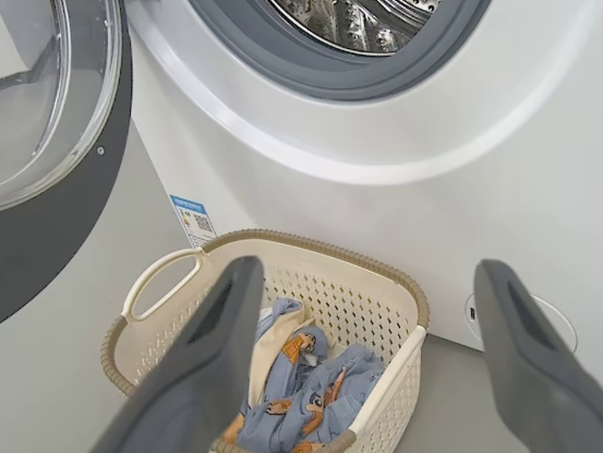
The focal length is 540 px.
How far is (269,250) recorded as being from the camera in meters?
0.609

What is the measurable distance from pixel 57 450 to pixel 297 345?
0.286 metres

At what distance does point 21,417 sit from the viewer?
65.7cm

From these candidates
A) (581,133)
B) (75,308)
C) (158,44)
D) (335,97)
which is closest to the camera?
(581,133)

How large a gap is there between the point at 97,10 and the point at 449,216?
36.5cm

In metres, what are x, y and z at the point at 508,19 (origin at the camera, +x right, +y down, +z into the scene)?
(0.138, -0.138, 0.342)

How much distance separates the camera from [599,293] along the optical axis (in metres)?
0.417

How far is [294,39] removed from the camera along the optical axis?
521 mm

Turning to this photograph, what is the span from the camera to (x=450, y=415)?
21.06 inches

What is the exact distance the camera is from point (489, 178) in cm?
41.0

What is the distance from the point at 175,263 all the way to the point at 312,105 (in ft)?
0.737

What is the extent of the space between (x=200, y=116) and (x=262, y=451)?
0.329m

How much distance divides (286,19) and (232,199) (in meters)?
0.214

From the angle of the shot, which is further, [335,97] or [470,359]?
[470,359]

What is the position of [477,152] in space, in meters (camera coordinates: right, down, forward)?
(0.135, -0.057, 0.406)

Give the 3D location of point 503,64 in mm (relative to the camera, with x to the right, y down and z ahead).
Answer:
(141, -113, 363)

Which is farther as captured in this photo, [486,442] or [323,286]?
[323,286]

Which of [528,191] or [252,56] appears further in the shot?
[252,56]

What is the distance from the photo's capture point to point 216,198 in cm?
66.1

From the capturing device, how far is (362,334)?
595 mm

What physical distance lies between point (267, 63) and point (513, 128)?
9.33 inches

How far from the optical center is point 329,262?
0.569 metres

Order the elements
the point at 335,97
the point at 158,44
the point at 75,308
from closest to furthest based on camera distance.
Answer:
1. the point at 335,97
2. the point at 158,44
3. the point at 75,308
